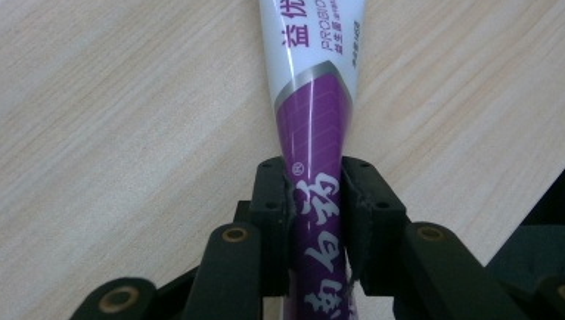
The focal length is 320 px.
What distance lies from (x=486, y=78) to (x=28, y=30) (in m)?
0.175

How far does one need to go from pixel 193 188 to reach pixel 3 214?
0.063m

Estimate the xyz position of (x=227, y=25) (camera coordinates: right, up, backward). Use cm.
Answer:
(-2.1, 5.1, -12.2)

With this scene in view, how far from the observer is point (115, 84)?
11.6cm

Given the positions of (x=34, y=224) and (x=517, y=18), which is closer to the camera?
(x=34, y=224)

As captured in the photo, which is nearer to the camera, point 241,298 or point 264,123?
point 241,298

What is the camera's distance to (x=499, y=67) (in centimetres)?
13.0

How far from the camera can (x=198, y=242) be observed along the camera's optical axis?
11.3 cm

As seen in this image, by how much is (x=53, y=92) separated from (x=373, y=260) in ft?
0.392

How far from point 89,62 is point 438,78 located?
0.133 m

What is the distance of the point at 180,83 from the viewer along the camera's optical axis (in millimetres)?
118

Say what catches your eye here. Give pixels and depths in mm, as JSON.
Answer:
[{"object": "toothpaste tube", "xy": [313, 117], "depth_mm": 88}]

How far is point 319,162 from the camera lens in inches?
3.40

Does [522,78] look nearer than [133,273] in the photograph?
No

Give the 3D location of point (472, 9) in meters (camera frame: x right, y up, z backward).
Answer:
(0.079, 0.063, -0.131)

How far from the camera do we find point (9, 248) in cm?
10.7

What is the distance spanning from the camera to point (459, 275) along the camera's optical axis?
56 millimetres

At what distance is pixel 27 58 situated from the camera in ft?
0.375
